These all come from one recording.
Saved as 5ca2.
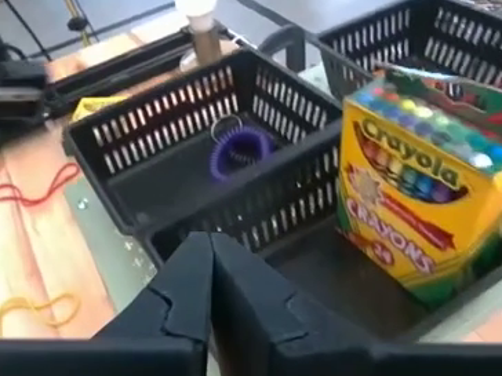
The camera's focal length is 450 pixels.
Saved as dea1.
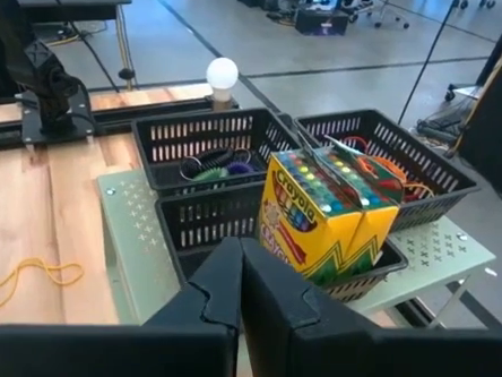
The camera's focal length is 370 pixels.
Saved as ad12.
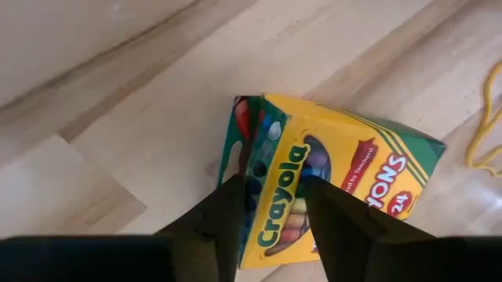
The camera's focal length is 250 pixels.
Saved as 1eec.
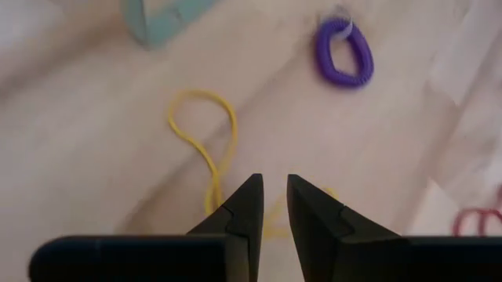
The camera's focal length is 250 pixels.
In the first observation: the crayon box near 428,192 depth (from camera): 204 mm
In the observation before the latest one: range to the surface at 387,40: 107 mm
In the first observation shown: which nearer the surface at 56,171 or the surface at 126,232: the surface at 126,232
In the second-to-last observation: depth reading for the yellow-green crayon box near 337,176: 102 mm
